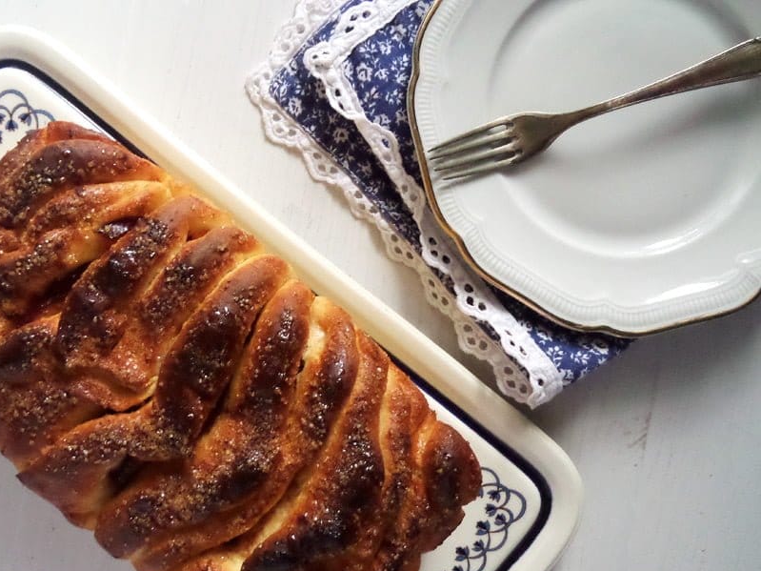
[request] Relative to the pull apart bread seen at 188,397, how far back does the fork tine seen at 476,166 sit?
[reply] 7.7 cm.
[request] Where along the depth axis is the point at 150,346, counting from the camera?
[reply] 44.1 cm.
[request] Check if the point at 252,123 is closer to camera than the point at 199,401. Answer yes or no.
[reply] No.
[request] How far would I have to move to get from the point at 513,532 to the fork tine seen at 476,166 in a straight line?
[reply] 18.3 cm.
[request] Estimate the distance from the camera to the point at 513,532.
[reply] 53.3 cm.
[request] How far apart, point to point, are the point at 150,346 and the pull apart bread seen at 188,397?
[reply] 2.7 cm.
